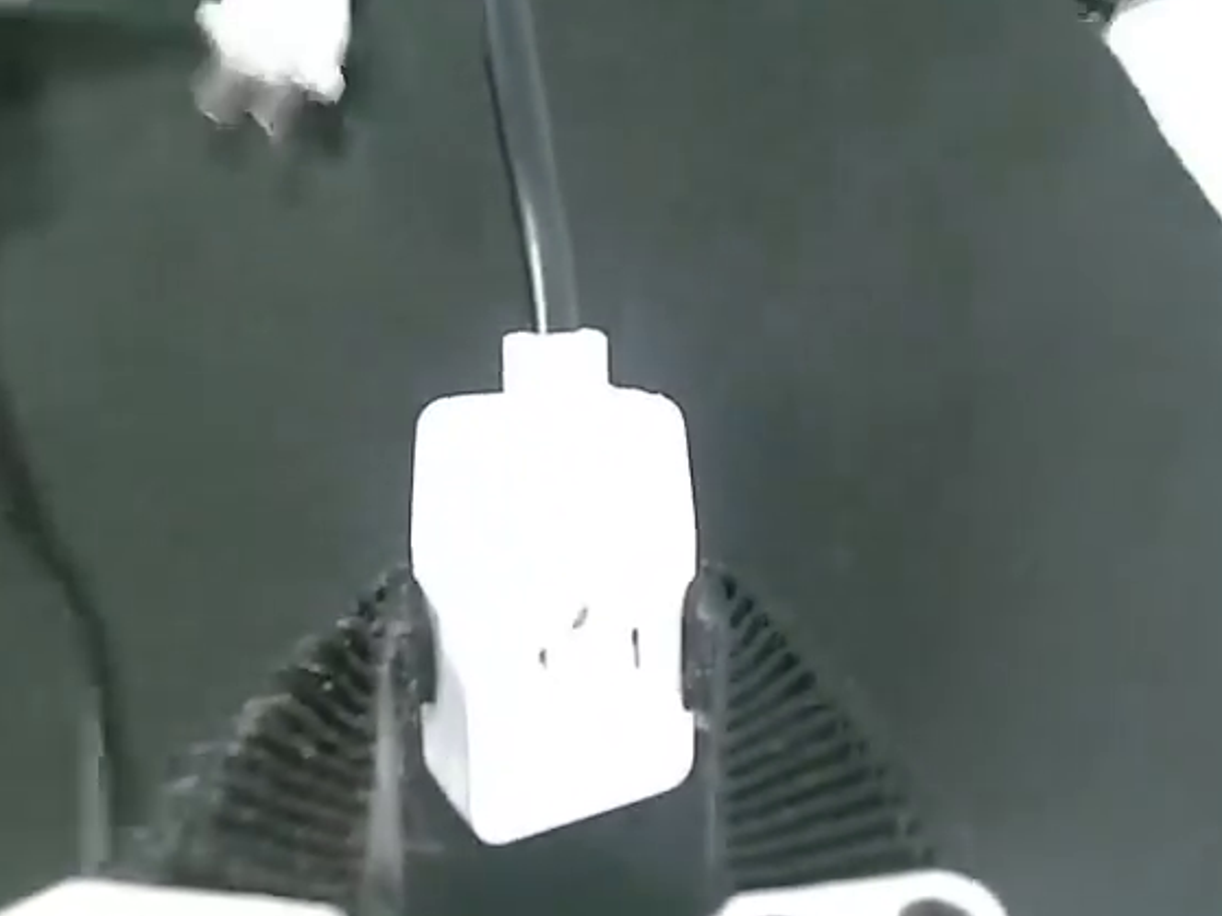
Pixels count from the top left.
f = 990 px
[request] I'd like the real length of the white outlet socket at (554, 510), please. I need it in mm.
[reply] 63 mm or so.
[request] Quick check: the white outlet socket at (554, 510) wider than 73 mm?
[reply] no
